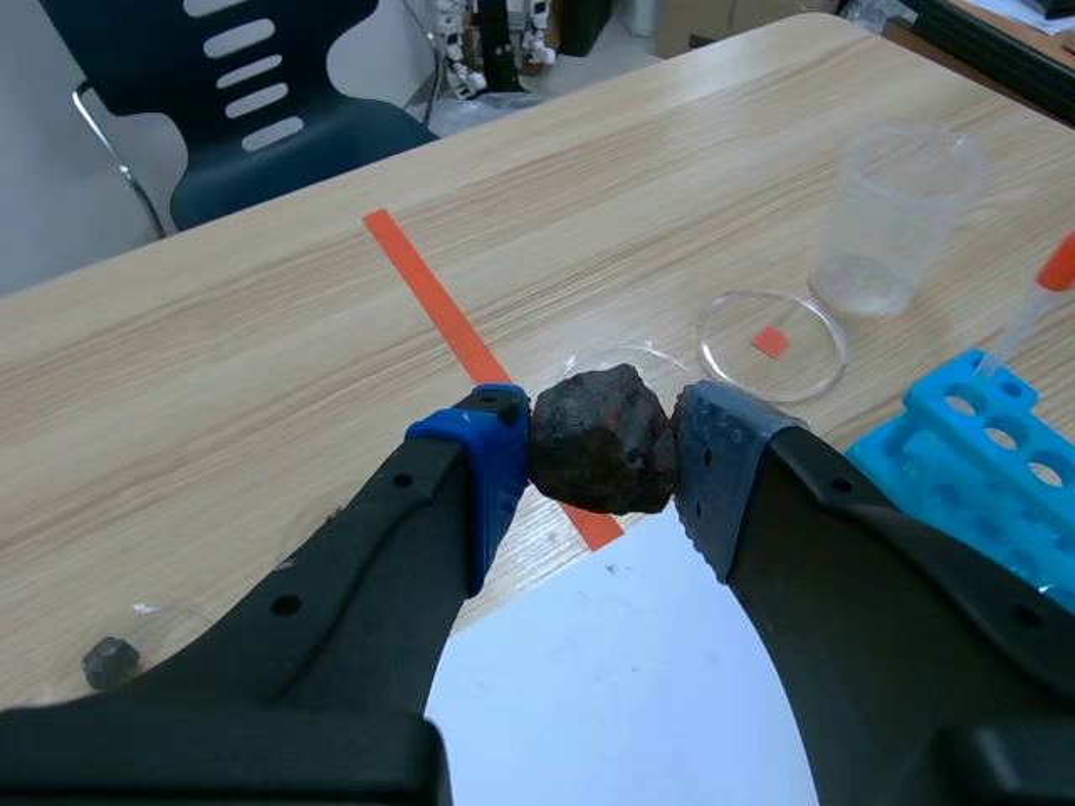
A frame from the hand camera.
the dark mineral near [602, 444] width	0.030 metres
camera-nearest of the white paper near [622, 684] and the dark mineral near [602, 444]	the dark mineral
